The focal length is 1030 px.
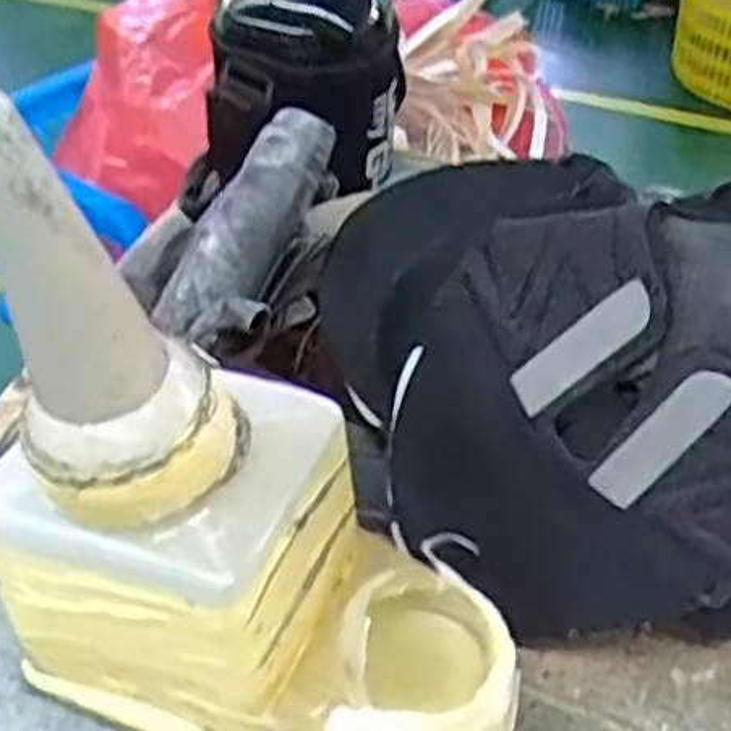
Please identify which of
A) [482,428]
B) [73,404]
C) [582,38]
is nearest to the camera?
[73,404]

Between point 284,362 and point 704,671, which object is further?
point 284,362

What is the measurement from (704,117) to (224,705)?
2262mm

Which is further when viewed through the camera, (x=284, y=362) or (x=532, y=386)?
(x=284, y=362)

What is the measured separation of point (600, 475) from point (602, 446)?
0.013 metres

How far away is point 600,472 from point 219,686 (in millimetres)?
182

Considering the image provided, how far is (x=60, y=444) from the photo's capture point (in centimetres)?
34.5

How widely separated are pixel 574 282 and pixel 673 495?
9.9 centimetres

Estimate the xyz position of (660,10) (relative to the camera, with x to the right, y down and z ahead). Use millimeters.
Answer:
(739, -889, 2586)

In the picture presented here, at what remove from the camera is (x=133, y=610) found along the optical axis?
37.0 cm

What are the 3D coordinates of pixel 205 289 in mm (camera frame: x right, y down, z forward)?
(-83, -39, 540)

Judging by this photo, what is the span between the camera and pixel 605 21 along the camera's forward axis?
2.676m

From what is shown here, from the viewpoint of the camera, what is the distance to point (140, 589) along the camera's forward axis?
0.365m

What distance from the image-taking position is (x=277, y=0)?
551 mm

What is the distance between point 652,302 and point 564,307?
0.040 m

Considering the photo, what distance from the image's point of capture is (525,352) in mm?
456

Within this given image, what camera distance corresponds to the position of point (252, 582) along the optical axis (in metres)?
0.365

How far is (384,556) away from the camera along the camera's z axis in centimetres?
45.9

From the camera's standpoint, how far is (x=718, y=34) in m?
2.218

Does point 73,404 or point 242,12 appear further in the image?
point 242,12

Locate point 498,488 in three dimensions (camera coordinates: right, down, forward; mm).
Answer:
(59, 55, 455)

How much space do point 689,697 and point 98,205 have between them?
60.6 centimetres

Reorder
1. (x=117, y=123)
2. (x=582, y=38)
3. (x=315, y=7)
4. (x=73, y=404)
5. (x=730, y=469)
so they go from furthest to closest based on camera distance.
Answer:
(x=582, y=38) > (x=117, y=123) > (x=315, y=7) > (x=730, y=469) > (x=73, y=404)
